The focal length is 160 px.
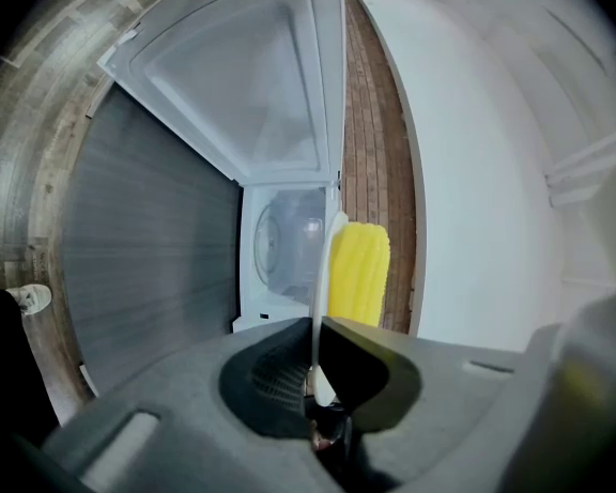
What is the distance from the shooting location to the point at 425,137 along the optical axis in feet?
2.002

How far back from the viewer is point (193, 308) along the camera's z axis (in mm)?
249

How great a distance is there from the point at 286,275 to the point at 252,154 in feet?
0.938

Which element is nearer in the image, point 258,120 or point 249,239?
point 258,120

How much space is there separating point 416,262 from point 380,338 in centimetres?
80.9

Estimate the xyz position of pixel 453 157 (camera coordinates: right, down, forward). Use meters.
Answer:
(0.753, -0.461, 0.585)

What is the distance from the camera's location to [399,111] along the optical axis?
743mm

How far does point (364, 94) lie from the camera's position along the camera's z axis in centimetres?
77.6

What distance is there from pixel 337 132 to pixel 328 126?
15 millimetres

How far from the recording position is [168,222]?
20.4 cm

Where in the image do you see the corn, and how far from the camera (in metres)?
(358,275), 0.126 metres

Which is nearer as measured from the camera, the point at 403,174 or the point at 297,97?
the point at 297,97

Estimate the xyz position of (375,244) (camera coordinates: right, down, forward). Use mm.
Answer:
(58, -2, 131)

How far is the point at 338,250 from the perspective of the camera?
12.9 centimetres

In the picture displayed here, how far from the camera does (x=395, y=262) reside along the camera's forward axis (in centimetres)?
76.6

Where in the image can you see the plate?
[323,280]

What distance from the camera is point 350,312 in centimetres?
12.4

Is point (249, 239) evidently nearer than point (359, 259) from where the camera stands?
No

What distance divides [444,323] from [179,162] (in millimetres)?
1098
